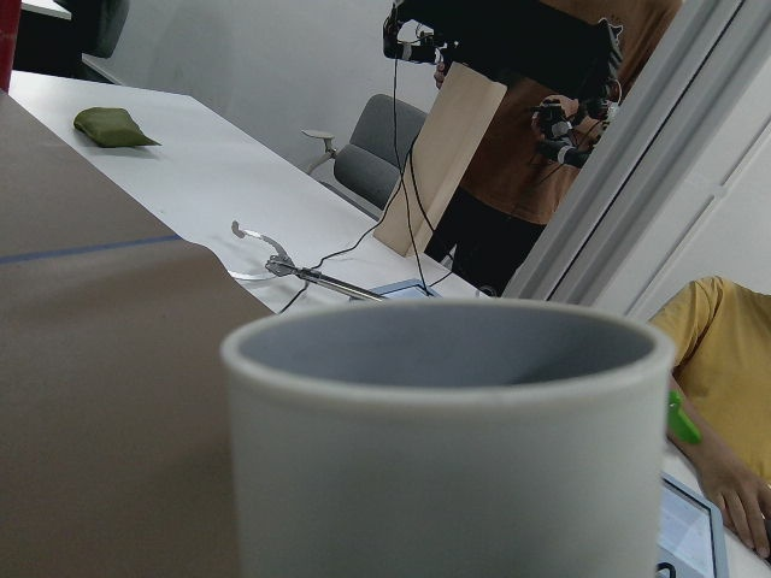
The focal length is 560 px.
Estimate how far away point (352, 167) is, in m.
2.34
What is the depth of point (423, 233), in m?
1.20
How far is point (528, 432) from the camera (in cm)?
8.2
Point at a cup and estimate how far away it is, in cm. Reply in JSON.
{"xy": [477, 438], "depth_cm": 8.1}
